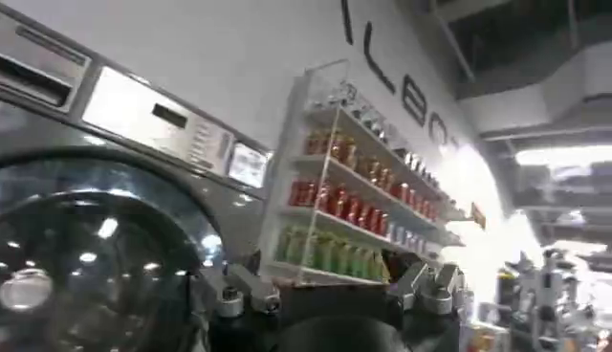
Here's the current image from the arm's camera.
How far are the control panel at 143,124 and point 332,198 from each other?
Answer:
about 1.68 meters
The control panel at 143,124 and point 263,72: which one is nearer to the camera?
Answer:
the control panel at 143,124
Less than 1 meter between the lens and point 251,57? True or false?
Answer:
false
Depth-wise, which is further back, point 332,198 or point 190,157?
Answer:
point 332,198
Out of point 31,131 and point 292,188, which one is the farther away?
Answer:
point 292,188
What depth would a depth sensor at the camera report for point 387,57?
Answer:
about 3.25 meters
